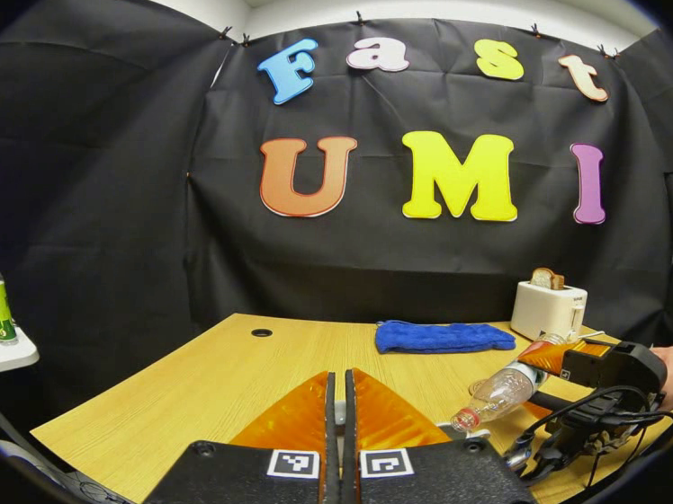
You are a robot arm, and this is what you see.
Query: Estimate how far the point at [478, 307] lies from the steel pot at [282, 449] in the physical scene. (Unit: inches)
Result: The camera can't see the steel pot from here.
Query: Find a white toaster and give the pixel.
Result: [548, 307]
Query: Please report the distance between the lens and the point at [549, 272]. (Unit: inches)
Result: The depth of the point at [549, 272] is 23 inches.
Query: The point at [179, 197] is less than 66 inches from camera, true?
Result: yes
